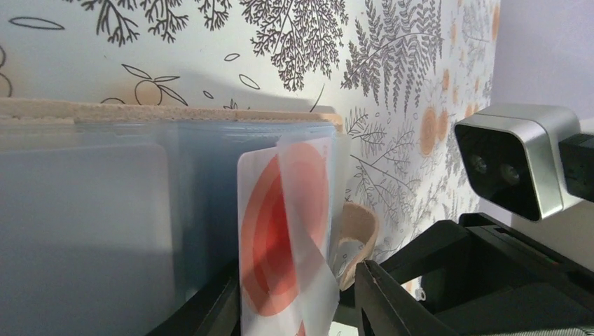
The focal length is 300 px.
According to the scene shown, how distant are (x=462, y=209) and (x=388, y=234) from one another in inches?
9.55

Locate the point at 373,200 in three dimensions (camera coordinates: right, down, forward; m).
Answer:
(0.044, 0.020, 0.180)

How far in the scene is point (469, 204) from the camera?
42.9 centimetres

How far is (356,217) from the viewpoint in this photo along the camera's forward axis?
15.6 cm

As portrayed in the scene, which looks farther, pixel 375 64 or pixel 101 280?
pixel 375 64

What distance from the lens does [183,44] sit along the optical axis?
0.258 feet

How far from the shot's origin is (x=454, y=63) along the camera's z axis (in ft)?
0.918

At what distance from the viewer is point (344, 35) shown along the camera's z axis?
0.442 ft

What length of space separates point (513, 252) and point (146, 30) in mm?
161

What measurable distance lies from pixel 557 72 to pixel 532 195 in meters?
0.467

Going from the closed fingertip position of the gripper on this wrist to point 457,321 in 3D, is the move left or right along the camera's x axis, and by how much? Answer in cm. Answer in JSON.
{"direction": "right", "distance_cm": 5.6}

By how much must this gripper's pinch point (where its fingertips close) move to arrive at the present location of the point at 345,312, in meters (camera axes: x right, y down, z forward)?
(0.021, 0.036, 0.051)

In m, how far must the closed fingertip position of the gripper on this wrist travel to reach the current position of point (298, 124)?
0.055

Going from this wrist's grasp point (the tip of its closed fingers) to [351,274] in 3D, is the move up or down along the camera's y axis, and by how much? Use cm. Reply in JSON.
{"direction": "down", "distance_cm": 1.9}

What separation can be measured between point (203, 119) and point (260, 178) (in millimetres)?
23

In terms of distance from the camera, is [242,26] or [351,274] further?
[351,274]

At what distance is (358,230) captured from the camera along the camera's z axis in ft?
0.518

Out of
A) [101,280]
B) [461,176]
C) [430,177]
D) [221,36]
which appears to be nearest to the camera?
[101,280]

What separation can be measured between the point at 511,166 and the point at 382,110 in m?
0.074

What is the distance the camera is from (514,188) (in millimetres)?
123

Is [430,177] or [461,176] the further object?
[461,176]

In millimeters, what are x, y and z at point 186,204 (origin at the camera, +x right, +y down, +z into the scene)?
(-29, 10, 79)

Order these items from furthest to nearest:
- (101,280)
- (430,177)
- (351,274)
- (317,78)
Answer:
1. (430,177)
2. (351,274)
3. (317,78)
4. (101,280)

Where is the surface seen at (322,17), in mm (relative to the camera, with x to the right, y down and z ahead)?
(10, -60, 122)

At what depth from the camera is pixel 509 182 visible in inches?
4.88

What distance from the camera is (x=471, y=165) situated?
0.472 feet

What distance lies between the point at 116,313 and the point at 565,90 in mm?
594
